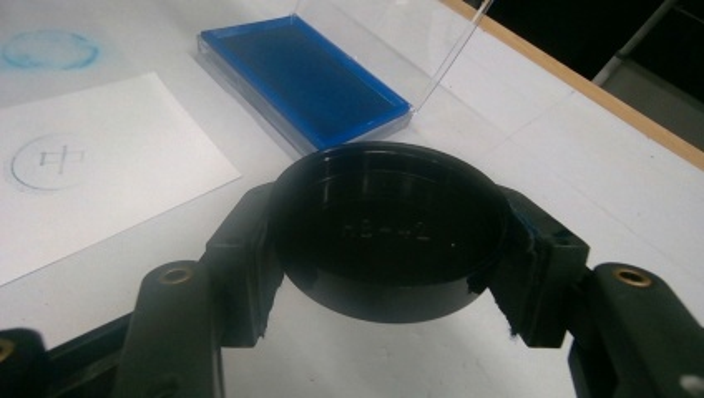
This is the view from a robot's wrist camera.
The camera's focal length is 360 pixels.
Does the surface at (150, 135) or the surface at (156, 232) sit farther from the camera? the surface at (150, 135)
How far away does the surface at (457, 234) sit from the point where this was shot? 11.2 cm
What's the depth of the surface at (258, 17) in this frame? 30.9 cm
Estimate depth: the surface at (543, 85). 35.5 cm
